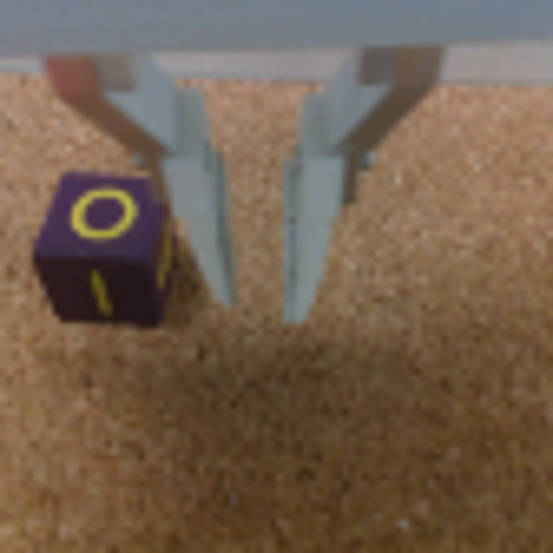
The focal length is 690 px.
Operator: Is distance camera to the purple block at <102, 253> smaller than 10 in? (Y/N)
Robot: Y
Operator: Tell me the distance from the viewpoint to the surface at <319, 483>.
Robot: 7.7 in
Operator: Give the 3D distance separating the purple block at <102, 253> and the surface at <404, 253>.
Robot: 4.3 in
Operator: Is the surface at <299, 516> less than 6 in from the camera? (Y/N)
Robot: N
